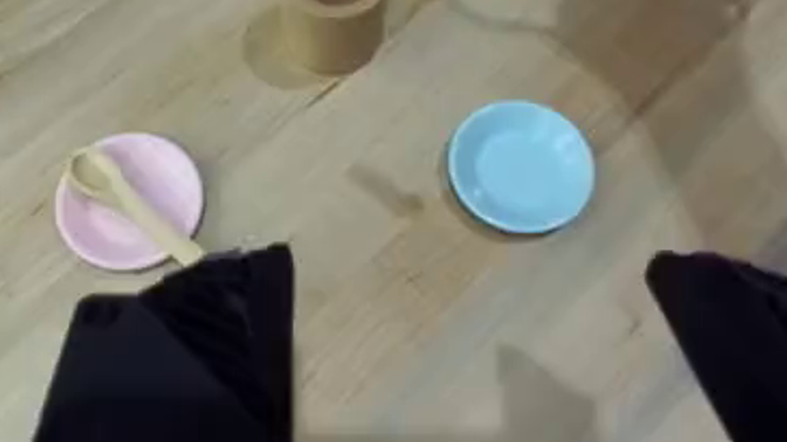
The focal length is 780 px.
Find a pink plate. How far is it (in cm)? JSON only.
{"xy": [102, 238], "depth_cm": 41.9}
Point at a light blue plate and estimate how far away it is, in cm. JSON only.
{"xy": [520, 162], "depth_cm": 43.7}
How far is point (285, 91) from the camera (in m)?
0.458
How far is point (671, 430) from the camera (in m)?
0.389
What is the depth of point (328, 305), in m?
0.412
